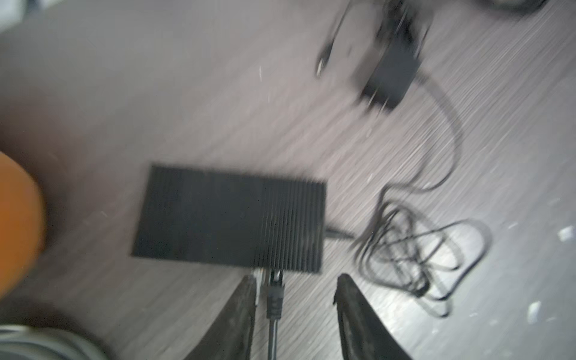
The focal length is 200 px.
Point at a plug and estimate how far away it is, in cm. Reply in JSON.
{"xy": [274, 292], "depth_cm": 15.0}
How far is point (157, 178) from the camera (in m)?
0.155
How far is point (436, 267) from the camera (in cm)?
17.5
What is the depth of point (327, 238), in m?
0.176
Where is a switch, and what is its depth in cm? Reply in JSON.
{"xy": [230, 218], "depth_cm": 15.1}
